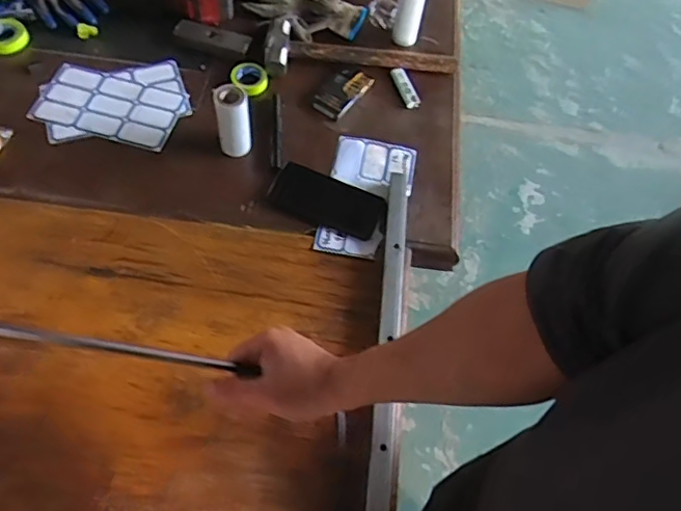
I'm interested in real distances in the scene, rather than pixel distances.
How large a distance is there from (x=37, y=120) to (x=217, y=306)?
41.6 cm

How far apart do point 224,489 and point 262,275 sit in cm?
26.7

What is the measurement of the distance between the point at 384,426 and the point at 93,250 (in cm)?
44.1

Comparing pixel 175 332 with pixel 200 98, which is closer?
pixel 175 332

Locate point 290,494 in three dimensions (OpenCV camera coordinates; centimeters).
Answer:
(-5.7, 27.0, 65.5)

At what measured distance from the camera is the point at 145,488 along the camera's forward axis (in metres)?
0.64

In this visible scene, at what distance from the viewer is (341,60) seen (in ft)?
3.09

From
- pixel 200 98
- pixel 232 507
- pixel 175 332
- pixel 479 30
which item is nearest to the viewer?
pixel 232 507

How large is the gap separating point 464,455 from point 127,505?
0.98 metres

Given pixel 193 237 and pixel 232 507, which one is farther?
pixel 193 237

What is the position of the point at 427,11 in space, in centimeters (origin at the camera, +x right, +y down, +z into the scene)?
(13.9, -39.0, 93.3)

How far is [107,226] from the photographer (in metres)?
0.79

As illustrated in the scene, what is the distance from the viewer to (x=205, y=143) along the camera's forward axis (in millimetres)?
884

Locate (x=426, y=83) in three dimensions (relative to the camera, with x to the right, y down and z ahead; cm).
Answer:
(14.0, -28.1, 95.0)

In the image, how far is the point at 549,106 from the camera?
1969 mm

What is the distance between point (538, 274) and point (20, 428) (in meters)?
0.59

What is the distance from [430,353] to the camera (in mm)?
507

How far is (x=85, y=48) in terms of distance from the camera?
0.98 m

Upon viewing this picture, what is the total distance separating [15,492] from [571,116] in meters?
1.88

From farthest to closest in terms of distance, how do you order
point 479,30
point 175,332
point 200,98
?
point 479,30 → point 200,98 → point 175,332

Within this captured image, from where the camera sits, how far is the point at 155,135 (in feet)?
2.86

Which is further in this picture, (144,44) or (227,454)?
(144,44)

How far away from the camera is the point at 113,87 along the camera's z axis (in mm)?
914
